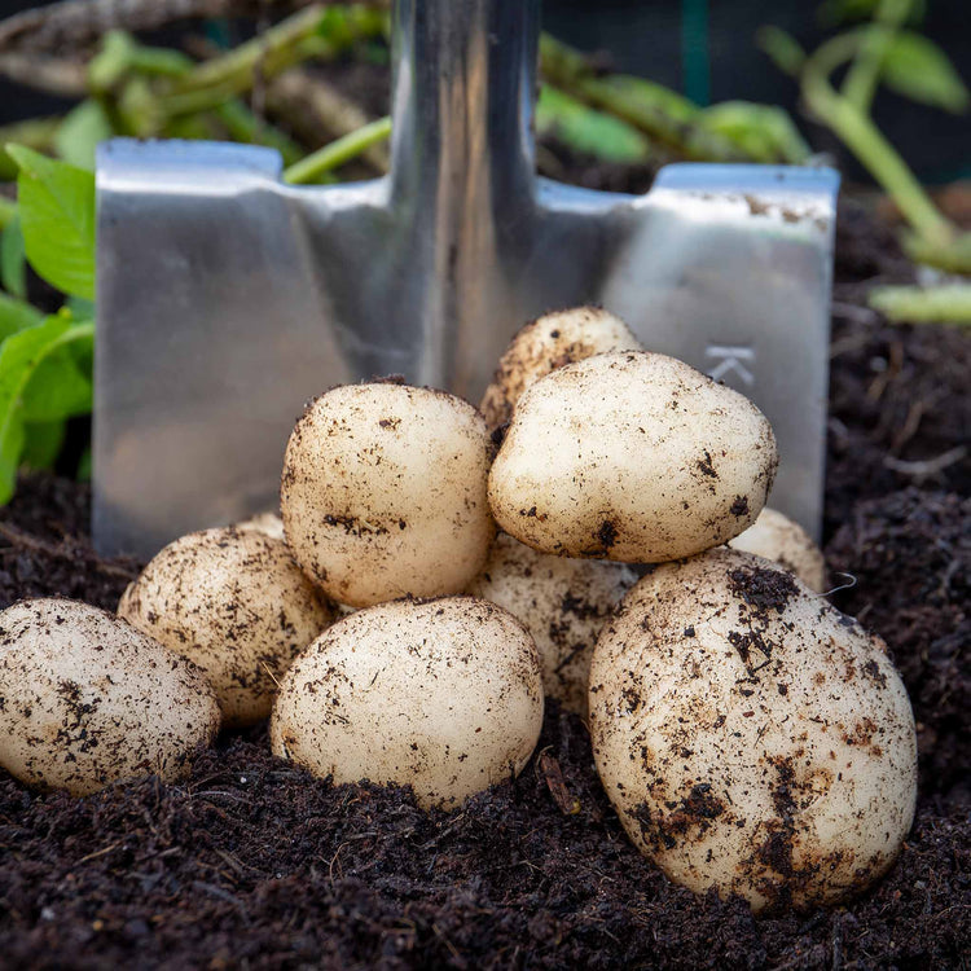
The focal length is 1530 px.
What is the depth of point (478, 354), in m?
0.496
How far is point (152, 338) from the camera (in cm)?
49.0
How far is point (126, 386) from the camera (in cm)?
48.8
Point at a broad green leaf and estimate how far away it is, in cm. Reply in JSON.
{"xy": [57, 220], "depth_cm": 50.0}
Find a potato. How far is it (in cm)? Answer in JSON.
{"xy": [751, 734], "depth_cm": 37.2}
